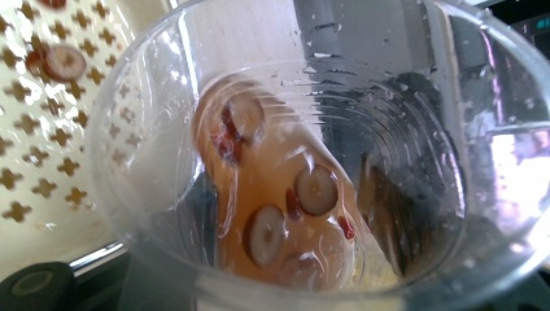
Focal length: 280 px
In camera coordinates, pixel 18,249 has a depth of 179 mm.
